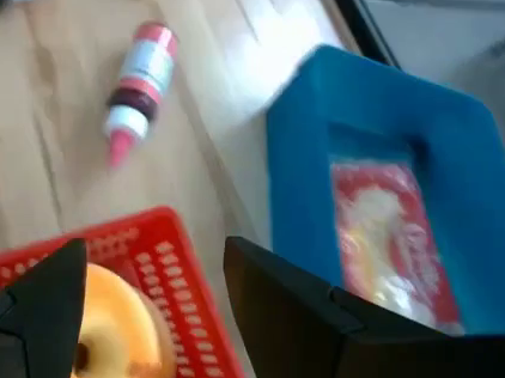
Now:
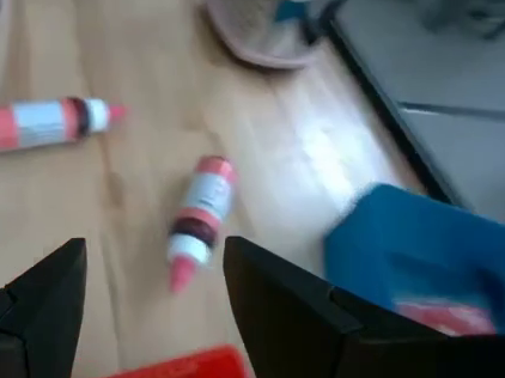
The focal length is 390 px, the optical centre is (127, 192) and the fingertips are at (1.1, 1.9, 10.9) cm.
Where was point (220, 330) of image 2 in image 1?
[160, 198]
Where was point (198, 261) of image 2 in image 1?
[137, 133]
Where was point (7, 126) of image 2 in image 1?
out of view
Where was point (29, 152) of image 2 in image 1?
out of view
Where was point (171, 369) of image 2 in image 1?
[111, 232]
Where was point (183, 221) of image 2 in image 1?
[121, 92]
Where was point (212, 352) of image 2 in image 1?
[151, 214]
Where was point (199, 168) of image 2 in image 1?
[138, 35]
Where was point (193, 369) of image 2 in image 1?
[133, 232]
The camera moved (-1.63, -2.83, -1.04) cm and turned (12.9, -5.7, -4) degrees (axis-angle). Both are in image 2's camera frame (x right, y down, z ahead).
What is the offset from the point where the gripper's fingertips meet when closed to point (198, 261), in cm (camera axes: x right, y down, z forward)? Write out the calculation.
In image 1: (137, 133)
Lens distortion: small
Without the rotation = (137, 133) rotated by (-12.9, 5.7, 4) degrees = (177, 223)
Shift in y = 223 - 261 = -38 px
Pixels from centre = 223 - 192 = 31 px
Depth = (focal length × move down - pixels from centre × move ahead) / shift = (390 × (-2.83) - 31 × (-1.04)) / (-38) = (-1103.7 - (-32.24)) / (-38) = -1071.46 / (-38) = 28.2 cm
Right of the camera = (x - centre x) × depth / focal length = (198 - 127) × 28.2 / 390 = 5.1 cm
Down from the camera = (y - centre y) × depth / focal length = (261 - 192) × 28.2 / 390 = 5.0 cm
Offset = (right, down, depth) - fingertips = (5.1, 5.0, 28.2) - (1.1, 1.9, 10.9) = (4.0, 3.1, 17.3) cm
Is that point where the fingertips would close? no
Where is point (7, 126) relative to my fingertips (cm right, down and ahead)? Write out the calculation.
In image 1: out of view, so can't triangulate
Depth ≈ 28.5 cm
Right of the camera = (x - centre x) × depth / focal length = (7 - 127) × 28.5 / 390 = -8.8 cm
Down from the camera = (y - centre y) × depth / focal length = (126 - 192) × 28.5 / 390 = -4.8 cm
Offset = (right, down, depth) - fingertips = (-8.8, -4.8, 28.5) - (1.1, 1.9, 10.9) = (-9.9, -6.7, 17.6) cm
Is that point where the fingertips would close? no
